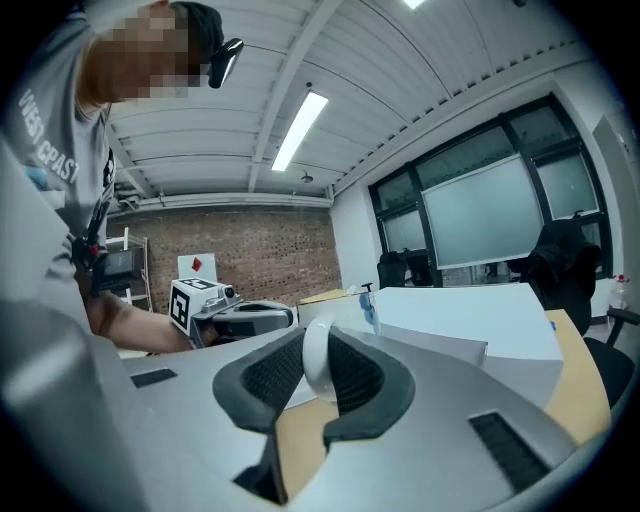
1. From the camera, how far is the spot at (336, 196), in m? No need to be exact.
3.66 metres or so.
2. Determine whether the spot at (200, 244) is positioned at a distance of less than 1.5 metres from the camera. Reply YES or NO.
NO
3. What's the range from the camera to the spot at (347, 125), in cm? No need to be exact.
About 174 centimetres from the camera.
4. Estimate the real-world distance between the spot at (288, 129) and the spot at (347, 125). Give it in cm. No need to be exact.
Best guess: 97 centimetres.
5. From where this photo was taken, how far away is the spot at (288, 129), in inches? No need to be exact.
About 53 inches.
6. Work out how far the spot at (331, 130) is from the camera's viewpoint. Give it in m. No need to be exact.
The camera is 1.81 metres from the spot at (331, 130).
